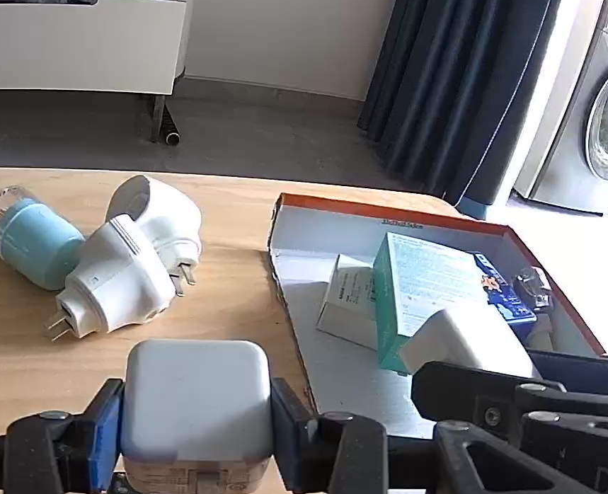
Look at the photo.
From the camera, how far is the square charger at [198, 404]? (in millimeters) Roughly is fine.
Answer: 126 mm
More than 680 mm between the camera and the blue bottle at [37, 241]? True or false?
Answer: false
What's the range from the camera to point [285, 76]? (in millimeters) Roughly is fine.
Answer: 1679 mm
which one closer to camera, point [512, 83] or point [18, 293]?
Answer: point [18, 293]
